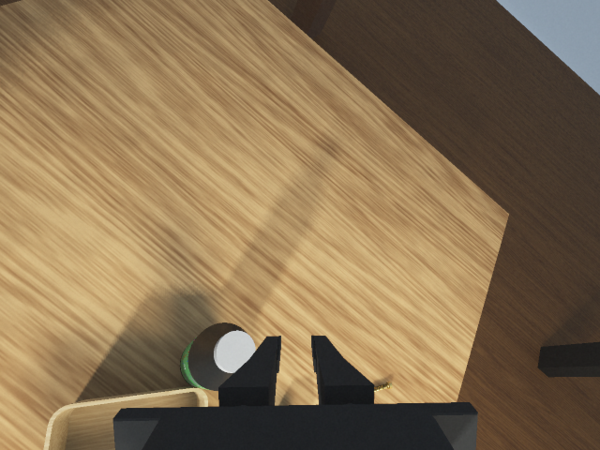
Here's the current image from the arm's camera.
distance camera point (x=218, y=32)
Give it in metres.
0.64 metres.
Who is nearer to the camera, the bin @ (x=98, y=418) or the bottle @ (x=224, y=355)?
The nearer one is the bottle.
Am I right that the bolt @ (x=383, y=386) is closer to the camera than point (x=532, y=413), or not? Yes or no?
Yes.
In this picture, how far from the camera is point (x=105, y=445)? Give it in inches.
It's roughly 13 inches from the lens.
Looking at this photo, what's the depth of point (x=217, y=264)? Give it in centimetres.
45 centimetres.
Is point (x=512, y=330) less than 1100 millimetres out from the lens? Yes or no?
No.
